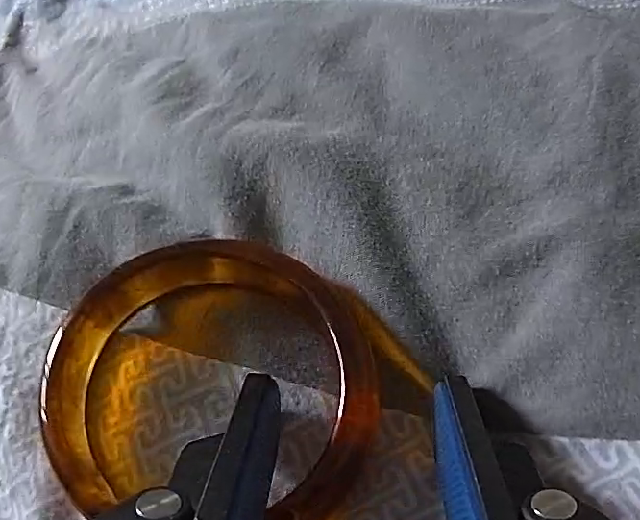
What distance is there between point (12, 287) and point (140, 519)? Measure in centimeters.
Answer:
About 11.5 cm.
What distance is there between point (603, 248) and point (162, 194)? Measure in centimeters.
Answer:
About 11.8 cm.
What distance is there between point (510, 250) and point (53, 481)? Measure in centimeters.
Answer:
About 11.7 cm.
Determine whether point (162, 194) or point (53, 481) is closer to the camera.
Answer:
Point (53, 481) sits closer.
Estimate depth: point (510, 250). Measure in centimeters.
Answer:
It's roughly 12.3 cm from the lens.
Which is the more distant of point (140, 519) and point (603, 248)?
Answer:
I'd go with point (603, 248).
